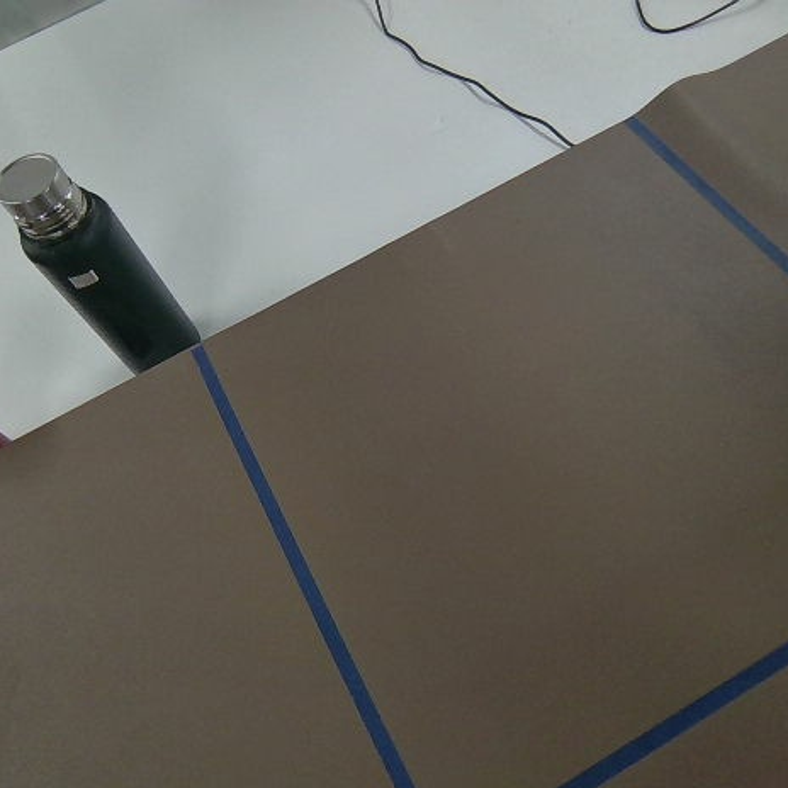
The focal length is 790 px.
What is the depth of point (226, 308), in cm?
76.4
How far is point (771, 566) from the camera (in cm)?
46.8
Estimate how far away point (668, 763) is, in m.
0.428
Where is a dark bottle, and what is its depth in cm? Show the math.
Pixel: (75, 238)
Endpoints: (56, 287), (128, 236)
Size in the image = √((128 − 56)² + (287 − 236)²) = 88 px
True size ≈ 6.4 cm
Distance from the camera = focal length × true size ÷ size in the image = 790 × 6.4 ÷ 88 = 57.5 cm
